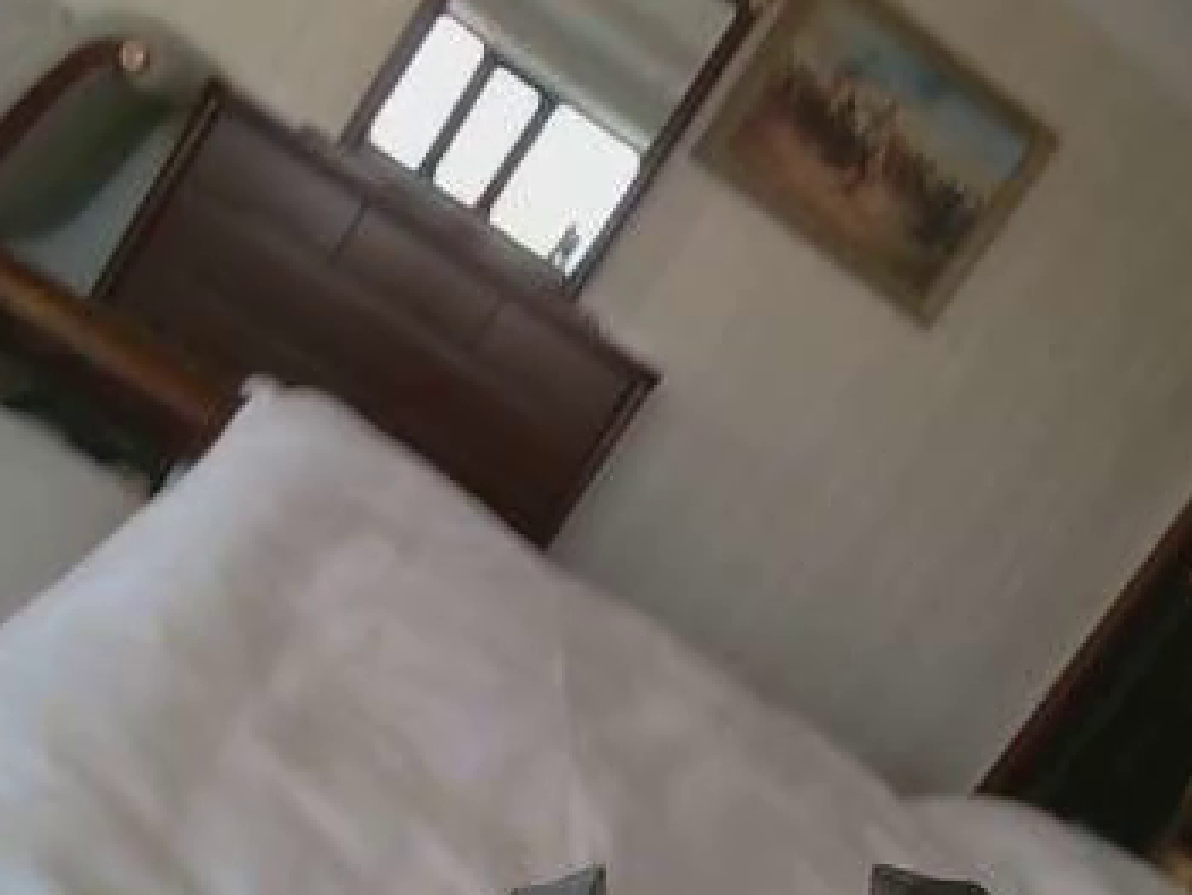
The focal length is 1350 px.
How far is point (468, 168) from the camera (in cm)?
330.9
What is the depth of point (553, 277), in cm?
339.4
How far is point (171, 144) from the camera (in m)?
3.06
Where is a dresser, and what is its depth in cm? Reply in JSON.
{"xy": [284, 256], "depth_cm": 288.3}
